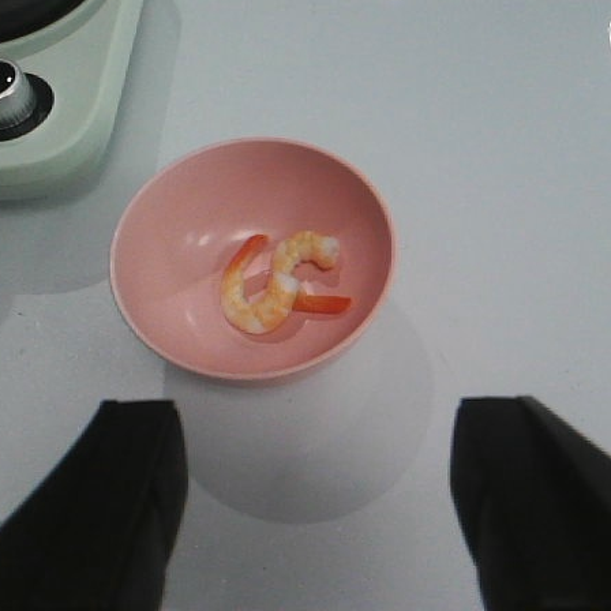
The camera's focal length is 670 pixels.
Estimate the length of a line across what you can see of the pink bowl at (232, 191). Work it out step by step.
Actual span: about 13.2 cm
Opposite edges: (111, 259), (394, 259)
Apparent span = 394 - 111 = 283 px
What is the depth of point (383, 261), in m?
0.32
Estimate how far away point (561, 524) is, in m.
0.09
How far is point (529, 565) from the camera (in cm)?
7.9
